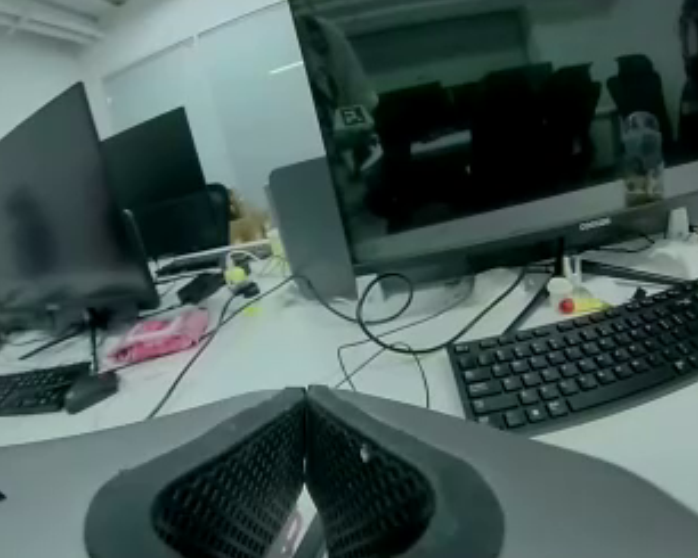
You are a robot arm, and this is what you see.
1. I want to know how far pixel x=163, y=48 is from the camera. Roughly is fine. Answer in a sentence.
The depth is 261 cm.
2. I want to know how far pixel x=304, y=199 is from the camera. Roughly is fine. Answer in a sentence.
The depth is 53 cm.
3. I want to know how far pixel x=165, y=7 is from the camera. Roughly is fine. Answer in a sentence.
The depth is 244 cm.
4. I want to know how far pixel x=249, y=203 is from the camera. Roughly is fine. Answer in a sentence.
The depth is 304 cm.
